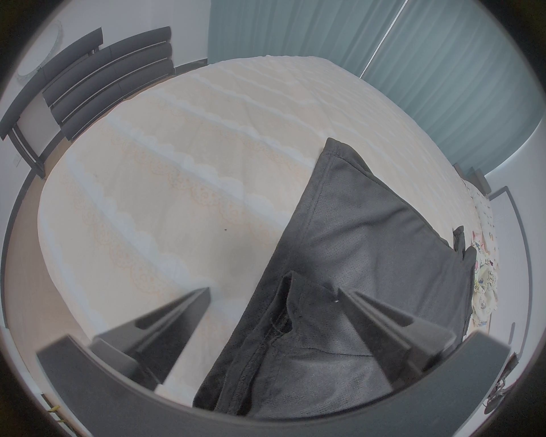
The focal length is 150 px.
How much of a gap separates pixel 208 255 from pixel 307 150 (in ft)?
0.502

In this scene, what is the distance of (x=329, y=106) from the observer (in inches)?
9.55

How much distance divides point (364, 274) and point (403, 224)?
10.3cm

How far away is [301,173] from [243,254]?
98mm

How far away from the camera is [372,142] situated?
0.729ft

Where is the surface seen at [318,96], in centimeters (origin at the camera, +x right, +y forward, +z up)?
(10.1, 25.4, 26.3)

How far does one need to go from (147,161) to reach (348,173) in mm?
208

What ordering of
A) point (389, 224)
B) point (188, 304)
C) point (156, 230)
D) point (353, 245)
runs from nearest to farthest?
point (188, 304) < point (156, 230) < point (353, 245) < point (389, 224)

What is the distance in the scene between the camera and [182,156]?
0.404ft

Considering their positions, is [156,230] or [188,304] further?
[156,230]

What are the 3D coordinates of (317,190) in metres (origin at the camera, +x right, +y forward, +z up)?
(0.044, 0.137, 0.027)

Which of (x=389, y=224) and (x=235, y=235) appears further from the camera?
(x=389, y=224)

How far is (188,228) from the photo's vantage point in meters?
0.101

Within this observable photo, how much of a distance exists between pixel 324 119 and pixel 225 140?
171 millimetres

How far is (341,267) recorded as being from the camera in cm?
10.8

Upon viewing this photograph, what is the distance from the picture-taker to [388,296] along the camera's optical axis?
0.347 feet

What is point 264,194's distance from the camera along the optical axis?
12.7cm

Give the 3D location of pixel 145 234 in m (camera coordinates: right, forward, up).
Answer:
(-0.095, 0.090, -0.012)

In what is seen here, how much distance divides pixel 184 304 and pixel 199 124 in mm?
180

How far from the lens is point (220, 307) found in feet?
0.281

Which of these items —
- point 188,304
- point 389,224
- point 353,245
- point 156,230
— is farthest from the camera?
point 389,224

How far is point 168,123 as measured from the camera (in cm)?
13.6

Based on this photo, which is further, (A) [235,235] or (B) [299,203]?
(B) [299,203]
